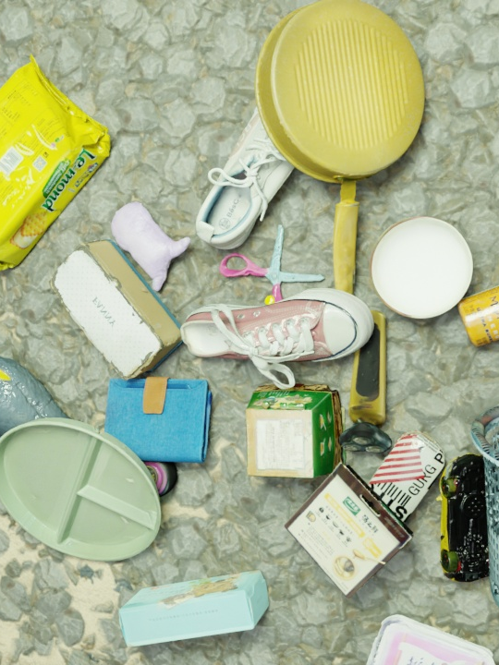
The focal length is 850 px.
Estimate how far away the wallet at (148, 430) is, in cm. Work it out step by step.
Opposite edges: (105, 420), (210, 420)
True span parallel to the image plane ≈ 13.1 cm
Span in the image = 210 - 105 = 105 px
Distance from the camera = focal length · true span / span in the image = 850 · 13.1 / 105 = 106.0 cm
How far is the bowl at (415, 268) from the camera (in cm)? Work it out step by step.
Opposite edges: (370, 268), (473, 268)
True span parallel to the image plane ≈ 11.7 cm
Span in the image = 473 - 370 = 103 px
Distance from the camera = focal length · true span / span in the image = 850 · 11.7 / 103 = 96.6 cm
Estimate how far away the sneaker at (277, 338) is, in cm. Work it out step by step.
Opposite edges: (190, 352), (374, 323)
True span parallel to the image plane ≈ 21.5 cm
Span in the image = √((374 - 190)² + (352 - 323)²) = 186 px
Distance from the camera = focal length · true span / span in the image = 850 · 21.5 / 186 = 98.3 cm
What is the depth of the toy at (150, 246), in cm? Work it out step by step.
Opposite edges: (116, 210), (179, 256)
True span parallel to the image plane ≈ 9.6 cm
Span in the image = √((179 - 116)² + (256 - 210)²) = 78 px
Distance from the camera = focal length · true span / span in the image = 850 · 9.6 / 78 = 104.6 cm
